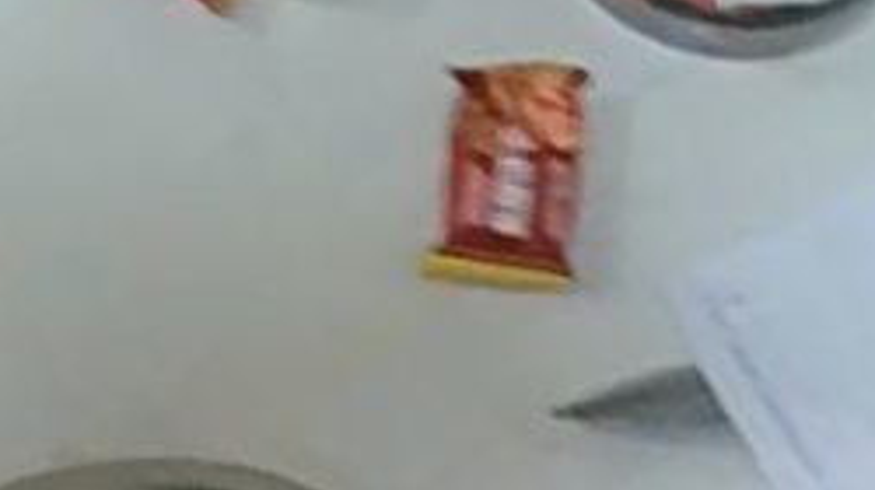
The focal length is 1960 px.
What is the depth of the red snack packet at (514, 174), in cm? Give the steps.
Edge pixels: (507, 62), (507, 287)
Physical size ≈ 7.8 cm
Size in the image = 287 - 62 = 225 px
Depth = focal length × physical size / size in the image = 1960 × 7.8 / 225 = 67.9 cm
